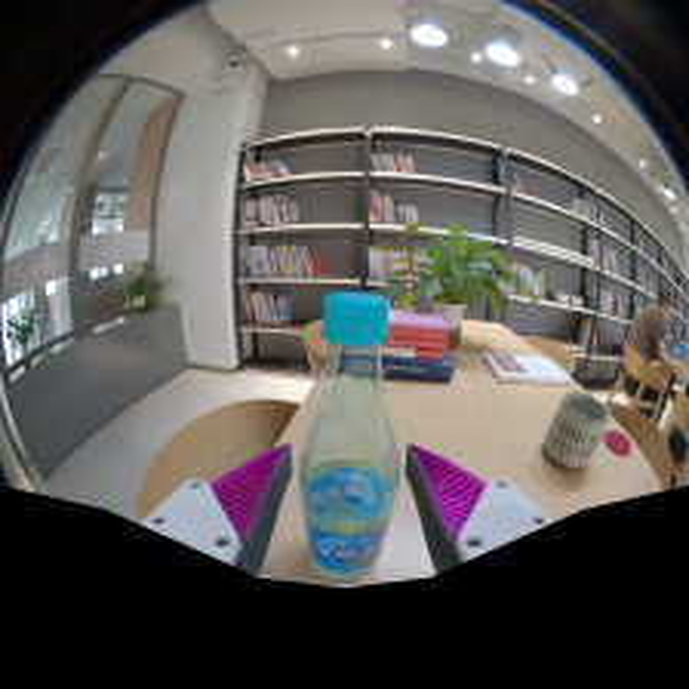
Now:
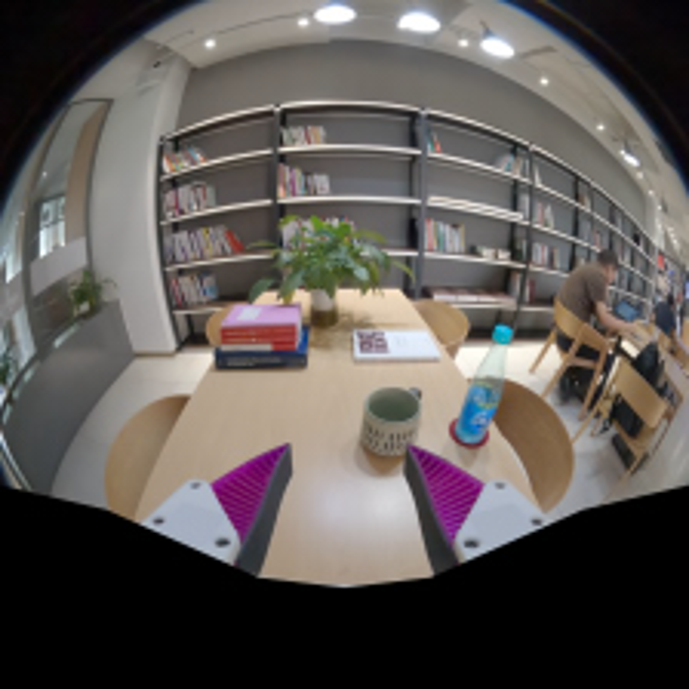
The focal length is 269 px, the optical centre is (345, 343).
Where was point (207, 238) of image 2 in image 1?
[288, 255]
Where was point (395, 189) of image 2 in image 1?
[480, 227]
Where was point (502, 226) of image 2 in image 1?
[575, 271]
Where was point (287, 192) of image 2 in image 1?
[377, 218]
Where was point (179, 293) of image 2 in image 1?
[249, 309]
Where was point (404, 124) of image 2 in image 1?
[486, 162]
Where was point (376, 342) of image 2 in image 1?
[512, 364]
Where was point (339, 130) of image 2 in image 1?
[427, 162]
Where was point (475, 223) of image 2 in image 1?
[552, 267]
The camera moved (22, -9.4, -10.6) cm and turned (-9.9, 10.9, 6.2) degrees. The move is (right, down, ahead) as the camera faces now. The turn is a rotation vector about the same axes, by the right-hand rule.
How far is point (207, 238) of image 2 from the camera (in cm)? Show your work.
Same point in image 1: (288, 255)
Lens distortion: too large to triangulate
Depth ≈ 187.8 cm
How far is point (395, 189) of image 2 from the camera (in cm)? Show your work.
Same point in image 1: (480, 227)
Lens distortion: too large to triangulate
Depth ≈ 194.5 cm
